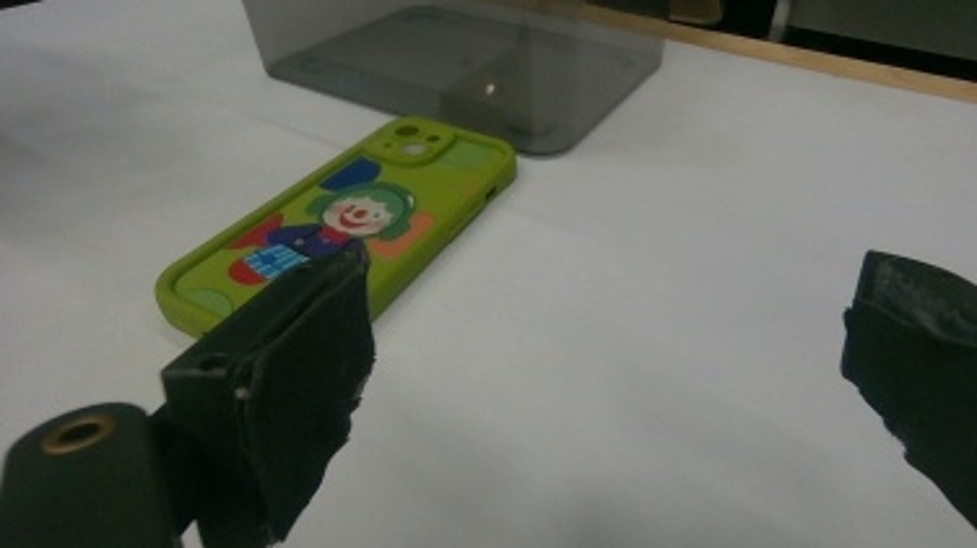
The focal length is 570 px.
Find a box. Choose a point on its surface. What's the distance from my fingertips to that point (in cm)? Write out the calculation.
Where the fingertips would meet: pixel (594, 281), depth ≈ 11.2 cm
Box: pixel (456, 32), depth ≈ 26.9 cm
Forward = object depth - fingertip depth = 26.9 - 11.2 = 15.7 cm
Right of the fingertips ≈ -5.4 cm
Down from the fingertips ≈ -10.9 cm
Distance = sqrt(forward^2 + right^2 + down^2) = sqrt(15.7^2 + (-5.4)^2 + (-10.9)^2) = 19.9 cm
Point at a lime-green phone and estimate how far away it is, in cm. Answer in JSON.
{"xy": [391, 198], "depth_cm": 24.5}
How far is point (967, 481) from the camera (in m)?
0.07
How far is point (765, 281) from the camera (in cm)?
22.4
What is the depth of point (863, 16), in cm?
145.8
